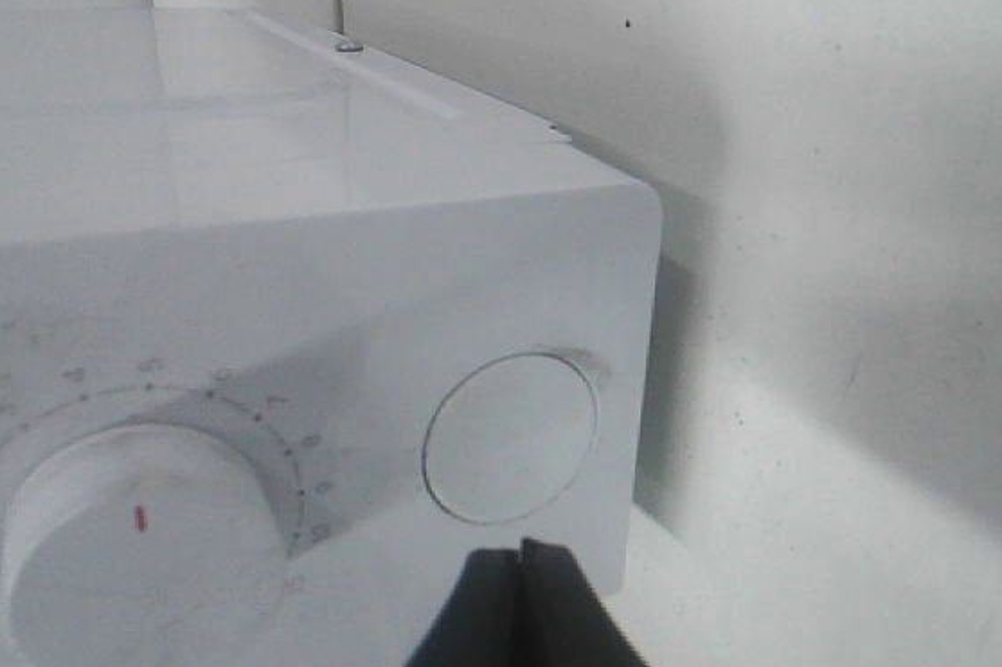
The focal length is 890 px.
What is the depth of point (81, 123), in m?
0.178
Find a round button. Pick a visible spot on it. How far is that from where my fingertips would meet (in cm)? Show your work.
Where the fingertips would meet: pixel (515, 612), depth ≈ 12.0 cm
Round button: pixel (511, 435), depth ≈ 16.9 cm
Ahead = object depth - fingertip depth = 16.9 - 12.0 = 4.9 cm
Right of the fingertips ≈ -0.1 cm
Down from the fingertips ≈ -2.1 cm
Distance = √(ahead² + right² + down²) = √(4.9² + (-0.1)² + (-2.1)²) = 5.3 cm
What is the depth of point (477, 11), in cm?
25.8
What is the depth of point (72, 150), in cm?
16.0
